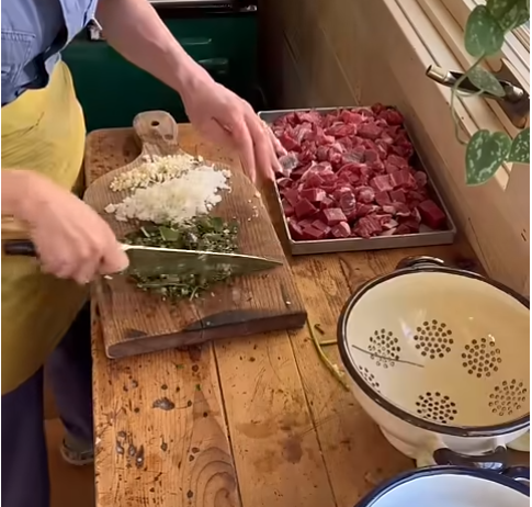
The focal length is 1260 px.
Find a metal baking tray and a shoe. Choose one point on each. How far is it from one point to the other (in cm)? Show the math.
Metal baking tray: pixel (377, 240), depth ~ 197.9 cm
Shoe: pixel (77, 451), depth ~ 272.2 cm
Offset across the image ~ 73.6 cm
Depth offset = 272.2 - 197.9 = 74.3 cm
Total distance = sqrt(offset across the image**2 + depth offset**2) = sqrt(73.6**2 + 74.3**2) = 104.6 cm
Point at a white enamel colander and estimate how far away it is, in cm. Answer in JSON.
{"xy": [441, 360], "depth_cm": 177.8}
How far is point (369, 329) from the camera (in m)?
1.754
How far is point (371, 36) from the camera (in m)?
2.454
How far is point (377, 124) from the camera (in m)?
2.197
